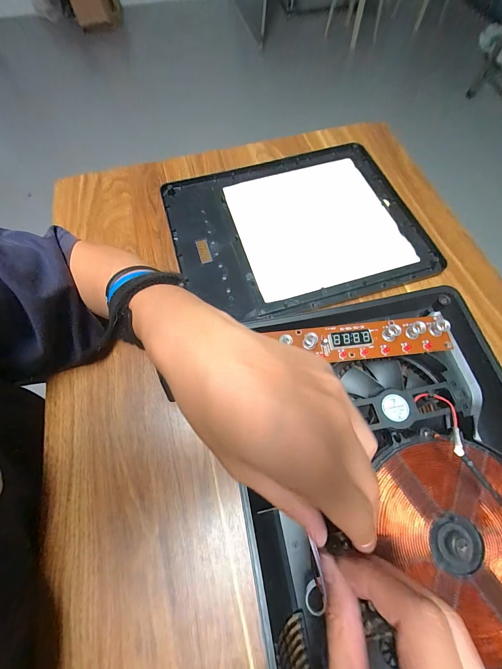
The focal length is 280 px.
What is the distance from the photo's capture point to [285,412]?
130 millimetres

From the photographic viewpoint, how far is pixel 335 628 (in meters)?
0.142

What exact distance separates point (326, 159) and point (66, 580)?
2.139 feet

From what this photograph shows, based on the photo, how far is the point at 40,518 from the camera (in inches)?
10.62

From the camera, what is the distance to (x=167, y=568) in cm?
25.7

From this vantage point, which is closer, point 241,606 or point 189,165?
point 241,606

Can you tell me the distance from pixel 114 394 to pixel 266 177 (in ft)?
1.325

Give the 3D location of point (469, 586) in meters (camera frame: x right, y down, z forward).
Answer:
(0.168, 0.195, 0.212)

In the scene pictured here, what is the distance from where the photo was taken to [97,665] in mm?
232

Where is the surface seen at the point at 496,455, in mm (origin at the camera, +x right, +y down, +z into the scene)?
(216, 107, 242)

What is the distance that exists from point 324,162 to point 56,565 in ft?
2.113

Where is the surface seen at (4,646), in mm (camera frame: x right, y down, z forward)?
(-184, 233, 206)

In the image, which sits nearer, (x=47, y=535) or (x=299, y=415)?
(x=299, y=415)

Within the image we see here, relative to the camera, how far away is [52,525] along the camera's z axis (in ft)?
0.890

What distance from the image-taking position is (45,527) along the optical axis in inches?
10.62

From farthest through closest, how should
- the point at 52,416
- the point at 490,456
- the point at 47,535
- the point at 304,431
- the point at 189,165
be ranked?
1. the point at 189,165
2. the point at 52,416
3. the point at 47,535
4. the point at 490,456
5. the point at 304,431

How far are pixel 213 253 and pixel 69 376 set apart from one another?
24.6 cm

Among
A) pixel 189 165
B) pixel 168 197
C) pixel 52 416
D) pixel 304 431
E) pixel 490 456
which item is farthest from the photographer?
pixel 189 165

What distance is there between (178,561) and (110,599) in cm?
6.4

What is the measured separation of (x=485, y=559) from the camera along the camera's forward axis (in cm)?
21.7

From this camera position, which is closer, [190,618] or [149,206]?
[190,618]

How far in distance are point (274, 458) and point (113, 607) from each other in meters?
0.260

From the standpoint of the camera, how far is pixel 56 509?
27.7 cm
